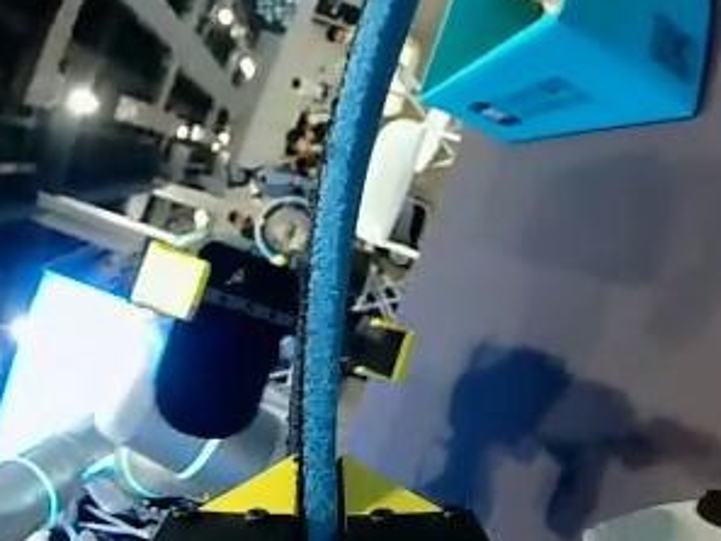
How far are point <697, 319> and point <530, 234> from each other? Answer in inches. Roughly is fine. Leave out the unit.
11
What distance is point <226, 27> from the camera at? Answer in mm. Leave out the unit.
7049
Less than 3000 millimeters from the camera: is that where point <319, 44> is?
Nope
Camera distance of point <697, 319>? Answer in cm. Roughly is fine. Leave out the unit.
28
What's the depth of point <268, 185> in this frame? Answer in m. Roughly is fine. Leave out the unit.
3.49
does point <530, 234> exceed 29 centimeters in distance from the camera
Yep
